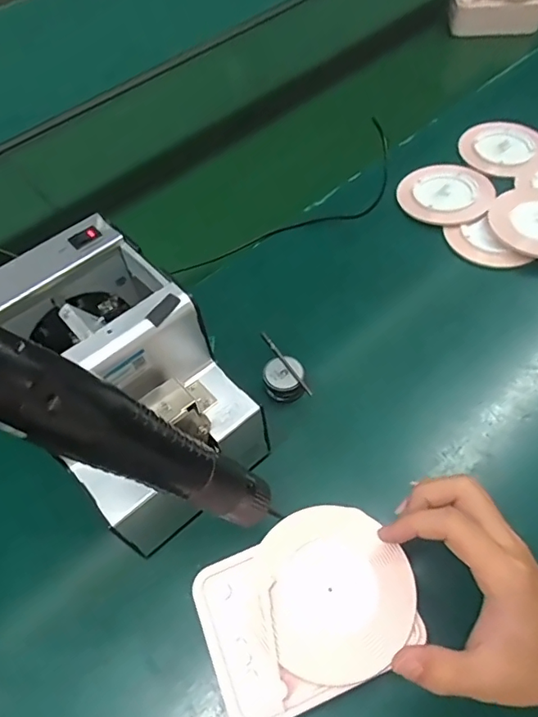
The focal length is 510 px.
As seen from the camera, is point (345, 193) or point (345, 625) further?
point (345, 193)

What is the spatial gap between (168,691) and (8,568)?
6.06 inches

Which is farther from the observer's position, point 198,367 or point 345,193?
point 345,193

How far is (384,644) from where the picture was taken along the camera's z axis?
29.7 cm

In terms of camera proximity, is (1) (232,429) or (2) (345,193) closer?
(1) (232,429)

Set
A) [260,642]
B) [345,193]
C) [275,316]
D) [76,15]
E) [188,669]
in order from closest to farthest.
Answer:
[260,642] < [188,669] < [275,316] < [345,193] < [76,15]

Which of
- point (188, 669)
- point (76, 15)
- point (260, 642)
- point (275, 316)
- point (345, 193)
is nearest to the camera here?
point (260, 642)

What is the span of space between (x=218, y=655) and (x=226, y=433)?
136mm

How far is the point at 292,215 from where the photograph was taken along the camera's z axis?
568mm

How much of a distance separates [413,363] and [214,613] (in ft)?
0.893

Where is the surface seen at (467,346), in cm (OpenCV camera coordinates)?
(18.0, -1.1, 45.6)

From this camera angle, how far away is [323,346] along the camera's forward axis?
483 millimetres

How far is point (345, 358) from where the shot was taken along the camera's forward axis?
0.475 metres

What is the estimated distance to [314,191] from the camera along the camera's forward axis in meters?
0.583

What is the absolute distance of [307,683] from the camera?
28.3 centimetres

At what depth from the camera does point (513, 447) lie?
406 millimetres

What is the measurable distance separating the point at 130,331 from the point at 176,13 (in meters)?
0.997

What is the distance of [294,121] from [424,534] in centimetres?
51.5

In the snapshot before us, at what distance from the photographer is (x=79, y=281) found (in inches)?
14.23

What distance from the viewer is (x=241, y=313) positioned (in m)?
0.495

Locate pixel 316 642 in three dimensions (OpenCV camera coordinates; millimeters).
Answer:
(29, 171, 298)

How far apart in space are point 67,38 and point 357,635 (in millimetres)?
1164

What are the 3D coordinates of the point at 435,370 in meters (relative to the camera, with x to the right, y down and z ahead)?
(0.150, 0.011, 0.455)
